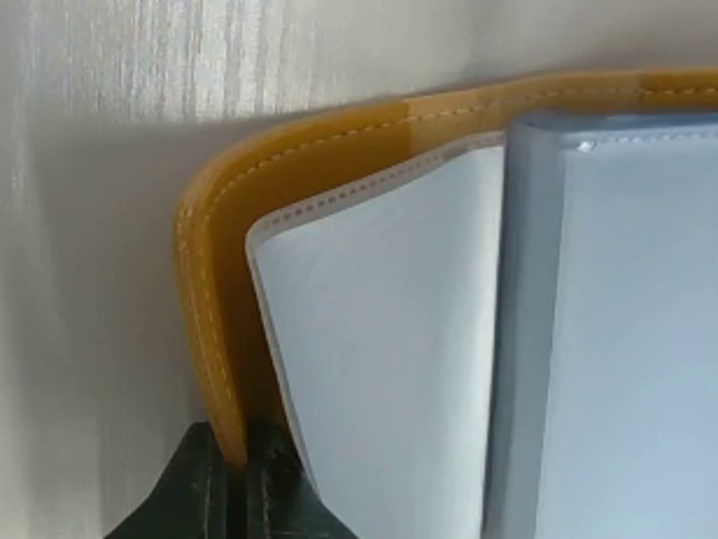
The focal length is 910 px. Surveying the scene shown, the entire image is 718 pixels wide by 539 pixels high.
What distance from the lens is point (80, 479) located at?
0.141 m

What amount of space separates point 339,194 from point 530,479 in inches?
2.66

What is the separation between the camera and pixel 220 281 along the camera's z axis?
0.127m

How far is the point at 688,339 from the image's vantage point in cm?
15.4

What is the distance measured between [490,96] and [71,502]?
9.4 centimetres

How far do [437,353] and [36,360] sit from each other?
0.061 m

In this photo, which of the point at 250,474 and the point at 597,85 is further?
the point at 597,85

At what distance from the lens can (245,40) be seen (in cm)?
13.1

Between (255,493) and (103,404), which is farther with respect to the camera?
(103,404)

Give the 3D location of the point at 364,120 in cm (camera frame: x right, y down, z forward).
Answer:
(0.1, -2.2, 14.0)

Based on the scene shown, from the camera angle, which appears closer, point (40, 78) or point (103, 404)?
point (40, 78)

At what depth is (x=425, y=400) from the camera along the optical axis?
0.143 m

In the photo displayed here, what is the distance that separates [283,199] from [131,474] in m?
0.053

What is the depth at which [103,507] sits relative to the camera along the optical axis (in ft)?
0.476

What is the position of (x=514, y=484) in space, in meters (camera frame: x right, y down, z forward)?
(0.027, 0.038, 0.162)

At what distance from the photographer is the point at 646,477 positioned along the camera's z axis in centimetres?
16.4

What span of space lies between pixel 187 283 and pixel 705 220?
0.078 m

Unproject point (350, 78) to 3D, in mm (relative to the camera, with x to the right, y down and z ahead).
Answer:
(-2, -29, 141)

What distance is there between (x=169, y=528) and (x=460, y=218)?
0.066m

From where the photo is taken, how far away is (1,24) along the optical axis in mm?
113

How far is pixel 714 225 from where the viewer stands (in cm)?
14.6
